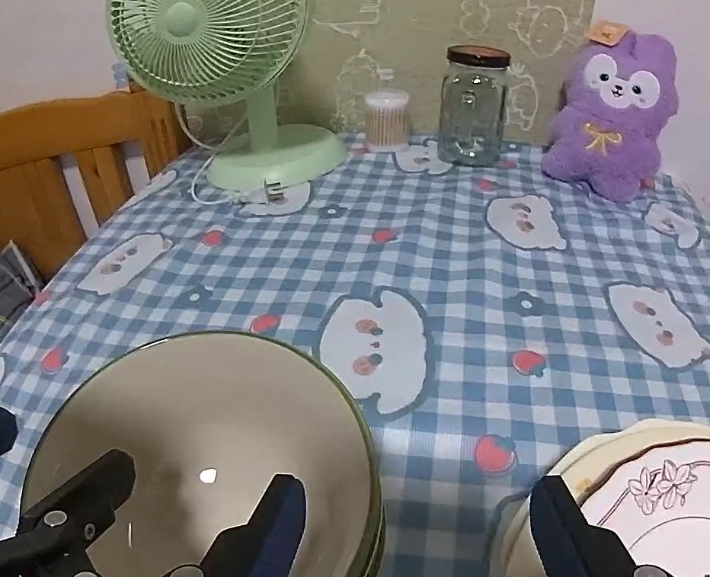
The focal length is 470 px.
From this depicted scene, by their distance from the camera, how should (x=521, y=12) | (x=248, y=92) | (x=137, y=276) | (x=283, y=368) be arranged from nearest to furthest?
1. (x=283, y=368)
2. (x=137, y=276)
3. (x=248, y=92)
4. (x=521, y=12)

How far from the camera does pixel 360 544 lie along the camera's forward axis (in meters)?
0.11

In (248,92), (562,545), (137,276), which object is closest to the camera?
(562,545)

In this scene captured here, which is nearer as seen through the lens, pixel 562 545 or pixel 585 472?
pixel 562 545

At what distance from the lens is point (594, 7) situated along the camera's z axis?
45.5cm

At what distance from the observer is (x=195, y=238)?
1.432ft

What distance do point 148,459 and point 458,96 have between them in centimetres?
46.9

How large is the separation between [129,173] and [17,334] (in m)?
0.47

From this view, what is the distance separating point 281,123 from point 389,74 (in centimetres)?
17.1

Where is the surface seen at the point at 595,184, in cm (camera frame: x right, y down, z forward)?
(27.1, -13.0, 48.4)

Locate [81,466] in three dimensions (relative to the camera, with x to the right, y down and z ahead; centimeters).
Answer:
(-10.4, 6.0, 14.4)

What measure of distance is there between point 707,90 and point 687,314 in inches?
15.04

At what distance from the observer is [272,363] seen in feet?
0.56

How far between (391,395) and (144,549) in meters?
0.17

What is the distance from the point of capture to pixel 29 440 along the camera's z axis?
264mm

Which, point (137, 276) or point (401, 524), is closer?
point (401, 524)

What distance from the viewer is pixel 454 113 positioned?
19.77 inches

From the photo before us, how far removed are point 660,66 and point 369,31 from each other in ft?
1.17

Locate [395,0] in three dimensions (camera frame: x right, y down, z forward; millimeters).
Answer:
(38, -370, 516)

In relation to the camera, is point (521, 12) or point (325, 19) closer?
point (521, 12)

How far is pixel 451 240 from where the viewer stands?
0.41 m

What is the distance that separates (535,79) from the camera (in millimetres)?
537

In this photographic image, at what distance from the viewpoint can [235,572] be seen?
0.07 m
